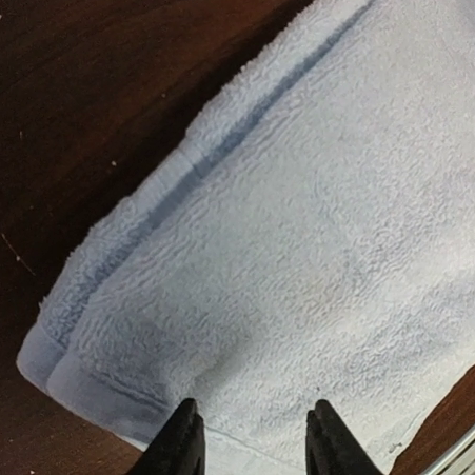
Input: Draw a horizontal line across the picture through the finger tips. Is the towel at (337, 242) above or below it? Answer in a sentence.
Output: The towel at (337, 242) appears above the finger tips in the picture.
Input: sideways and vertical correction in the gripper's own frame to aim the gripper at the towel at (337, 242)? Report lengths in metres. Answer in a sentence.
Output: To line the gripper up with the towel at (337, 242) in its own frame, it should move 0.028 metres to the right and 0.034 metres up.
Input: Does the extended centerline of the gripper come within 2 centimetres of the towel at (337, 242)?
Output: No.
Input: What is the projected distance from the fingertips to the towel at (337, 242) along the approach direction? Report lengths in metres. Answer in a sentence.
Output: The approach-axis offset between the TCP and the towel at (337, 242) is 0.044 metres.
